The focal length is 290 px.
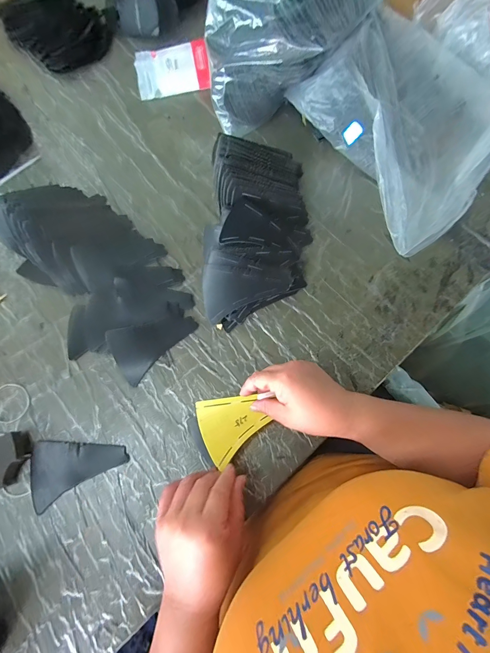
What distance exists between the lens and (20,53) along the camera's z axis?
1.957ft

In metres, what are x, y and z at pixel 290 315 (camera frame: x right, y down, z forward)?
(0.068, -0.017, 0.437)

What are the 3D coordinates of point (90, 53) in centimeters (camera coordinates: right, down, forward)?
(-31.1, -55.0, 59.2)

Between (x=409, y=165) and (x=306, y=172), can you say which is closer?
(x=409, y=165)

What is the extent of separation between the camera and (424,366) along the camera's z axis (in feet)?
2.766

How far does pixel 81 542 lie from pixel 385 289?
1.723 ft

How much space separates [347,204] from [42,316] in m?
0.518

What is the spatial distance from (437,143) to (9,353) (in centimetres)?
68.7

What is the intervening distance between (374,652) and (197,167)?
1.995 feet

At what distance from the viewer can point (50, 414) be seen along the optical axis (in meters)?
0.406

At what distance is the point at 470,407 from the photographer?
0.767m

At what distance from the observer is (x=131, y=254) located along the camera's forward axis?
473mm

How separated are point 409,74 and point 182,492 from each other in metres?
0.629

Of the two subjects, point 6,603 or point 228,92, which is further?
point 228,92

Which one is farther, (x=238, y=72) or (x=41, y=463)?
(x=238, y=72)

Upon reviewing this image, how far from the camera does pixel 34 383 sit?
419 millimetres

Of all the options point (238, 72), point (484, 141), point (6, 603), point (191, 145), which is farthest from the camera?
point (191, 145)

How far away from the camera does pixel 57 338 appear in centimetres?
43.8

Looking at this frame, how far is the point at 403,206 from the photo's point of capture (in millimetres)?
410

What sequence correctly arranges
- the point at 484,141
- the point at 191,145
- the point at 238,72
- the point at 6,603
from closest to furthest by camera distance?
the point at 6,603, the point at 484,141, the point at 238,72, the point at 191,145

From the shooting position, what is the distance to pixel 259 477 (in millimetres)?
371

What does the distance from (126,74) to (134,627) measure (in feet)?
2.884

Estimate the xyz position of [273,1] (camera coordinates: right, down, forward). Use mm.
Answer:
(37, -434, 393)
